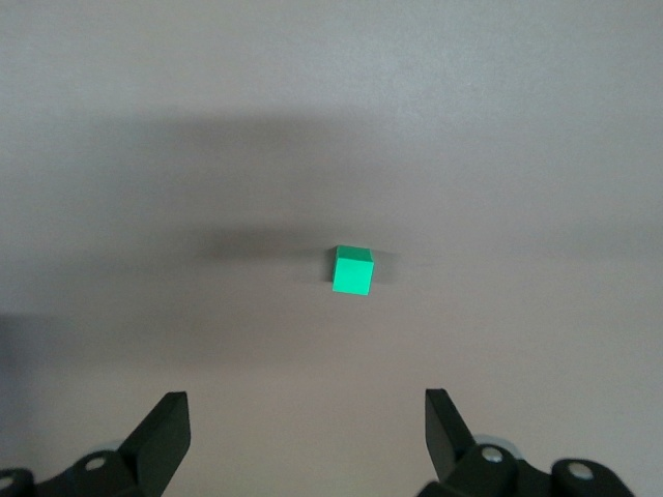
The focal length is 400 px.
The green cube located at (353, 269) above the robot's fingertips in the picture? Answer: Yes.
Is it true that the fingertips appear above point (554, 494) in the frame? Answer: Yes.
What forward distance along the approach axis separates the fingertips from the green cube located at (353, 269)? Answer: 226 millimeters.
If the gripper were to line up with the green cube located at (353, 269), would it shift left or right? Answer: Right.
